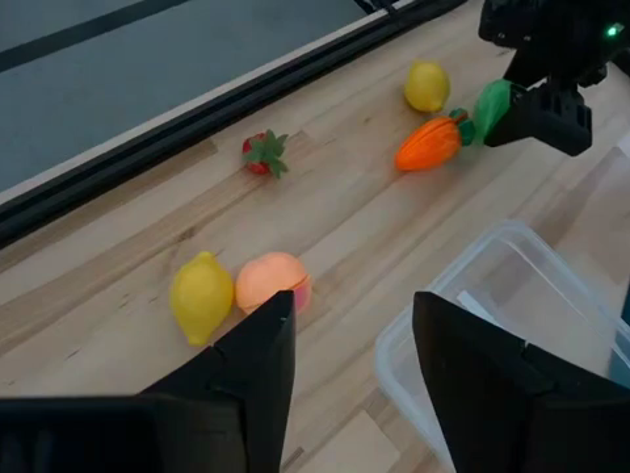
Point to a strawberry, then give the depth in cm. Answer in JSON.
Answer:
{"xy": [265, 153], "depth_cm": 34.8}

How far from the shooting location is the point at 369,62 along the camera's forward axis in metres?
0.45

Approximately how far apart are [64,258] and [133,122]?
3.621ft

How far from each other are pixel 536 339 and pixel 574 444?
354mm

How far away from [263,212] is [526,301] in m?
0.24

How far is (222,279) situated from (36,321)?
130mm

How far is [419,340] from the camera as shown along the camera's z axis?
0.10 meters

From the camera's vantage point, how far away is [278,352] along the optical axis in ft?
0.26

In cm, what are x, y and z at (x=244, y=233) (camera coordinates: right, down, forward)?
(-5.7, -0.3, 34.4)

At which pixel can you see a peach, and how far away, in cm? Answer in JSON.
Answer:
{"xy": [273, 279], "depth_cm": 28.8}

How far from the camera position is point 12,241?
0.992 feet

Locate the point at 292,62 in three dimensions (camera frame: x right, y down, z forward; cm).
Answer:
(-2.2, -16.7, 41.0)

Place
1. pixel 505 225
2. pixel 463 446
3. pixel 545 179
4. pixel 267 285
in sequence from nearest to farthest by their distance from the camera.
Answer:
pixel 463 446 < pixel 267 285 < pixel 505 225 < pixel 545 179

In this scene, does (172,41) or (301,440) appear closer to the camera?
(301,440)

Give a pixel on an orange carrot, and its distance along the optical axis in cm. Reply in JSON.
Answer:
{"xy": [428, 142], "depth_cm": 38.1}

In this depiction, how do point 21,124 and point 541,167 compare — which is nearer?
point 541,167

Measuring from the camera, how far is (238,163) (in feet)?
1.21

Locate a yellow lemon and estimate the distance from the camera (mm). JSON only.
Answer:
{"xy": [200, 296], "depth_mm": 279}

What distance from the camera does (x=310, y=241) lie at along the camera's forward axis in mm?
353

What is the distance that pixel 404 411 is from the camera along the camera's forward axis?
9.81 inches

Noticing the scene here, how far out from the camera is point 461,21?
0.51 meters
